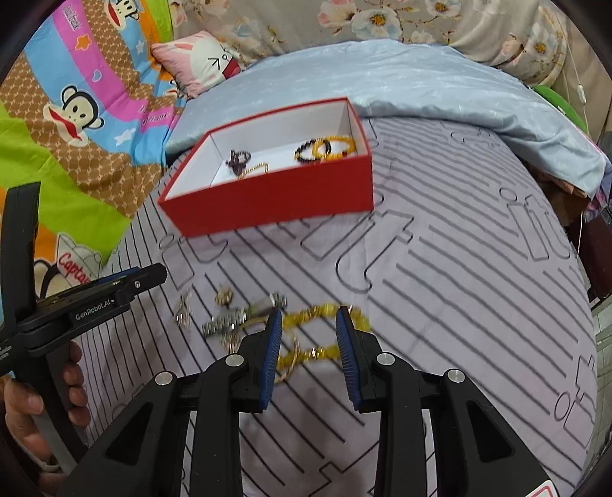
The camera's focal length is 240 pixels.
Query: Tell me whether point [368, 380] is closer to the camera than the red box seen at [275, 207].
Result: Yes
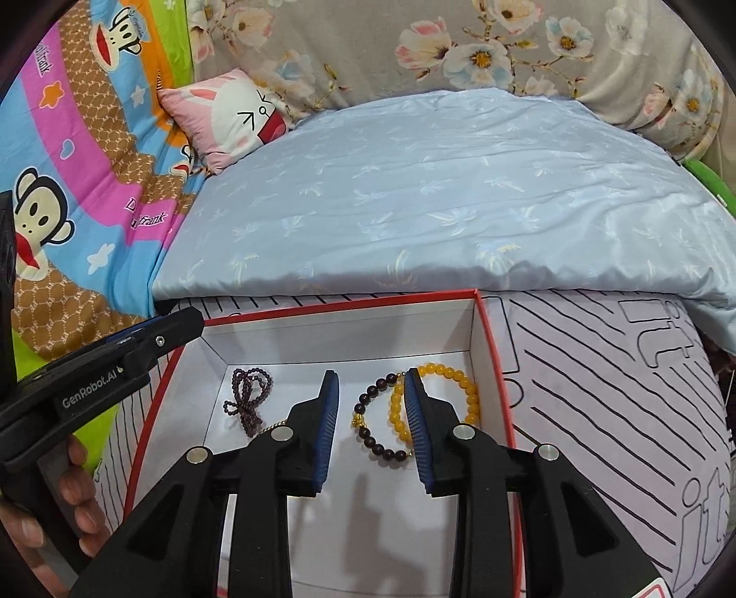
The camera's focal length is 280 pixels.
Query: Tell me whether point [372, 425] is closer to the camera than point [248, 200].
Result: Yes
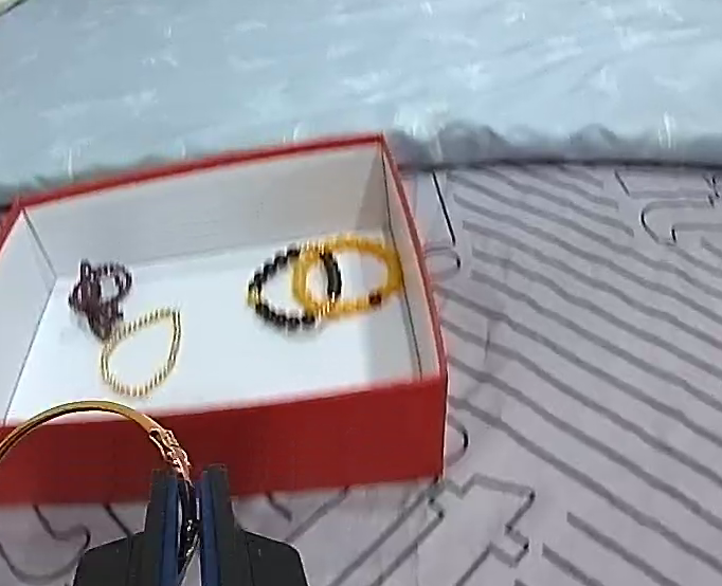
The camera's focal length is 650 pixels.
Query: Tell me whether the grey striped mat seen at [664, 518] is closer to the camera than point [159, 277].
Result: Yes
